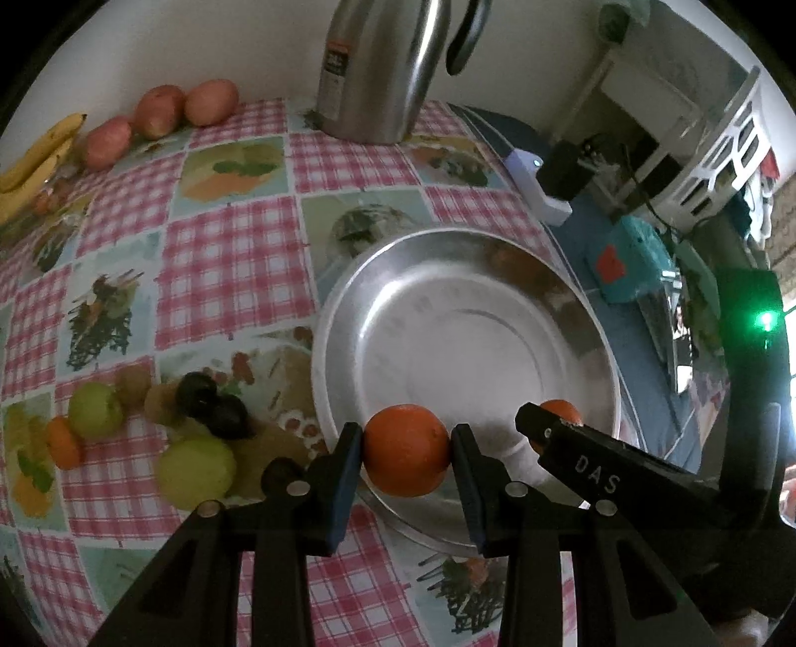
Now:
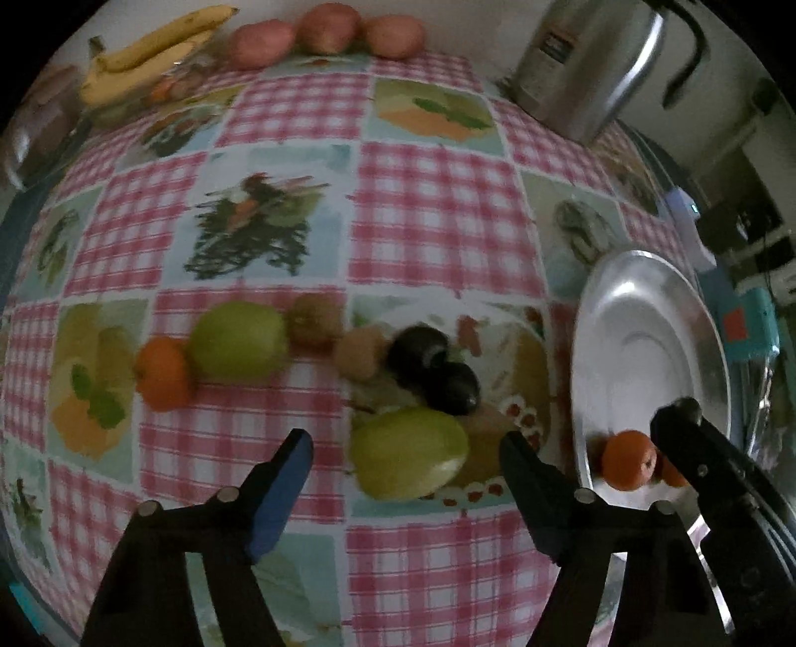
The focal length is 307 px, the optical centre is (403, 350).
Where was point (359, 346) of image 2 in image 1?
[153, 399]
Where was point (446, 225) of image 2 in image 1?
[224, 278]
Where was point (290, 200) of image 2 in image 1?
[120, 294]
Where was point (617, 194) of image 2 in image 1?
[424, 180]
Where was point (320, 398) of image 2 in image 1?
[150, 442]
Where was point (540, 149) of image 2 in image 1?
[329, 168]
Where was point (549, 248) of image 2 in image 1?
[324, 264]
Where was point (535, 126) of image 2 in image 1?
[332, 146]
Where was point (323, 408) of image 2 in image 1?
[153, 449]
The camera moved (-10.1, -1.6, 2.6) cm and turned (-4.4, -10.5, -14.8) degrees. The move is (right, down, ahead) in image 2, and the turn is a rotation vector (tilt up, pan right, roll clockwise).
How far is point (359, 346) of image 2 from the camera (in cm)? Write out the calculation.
Same point in image 1: (153, 399)
Lens distortion: too large to triangulate
Depth by eye: about 13.3 cm
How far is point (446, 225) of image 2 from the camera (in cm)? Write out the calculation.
Same point in image 1: (224, 278)
Lens distortion: too large to triangulate
Depth by eye: about 17.6 cm
